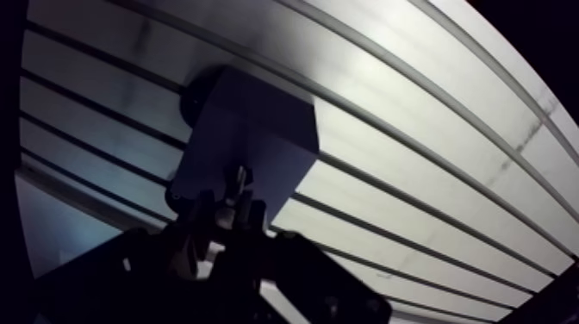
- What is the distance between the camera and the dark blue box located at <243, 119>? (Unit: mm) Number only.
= 187
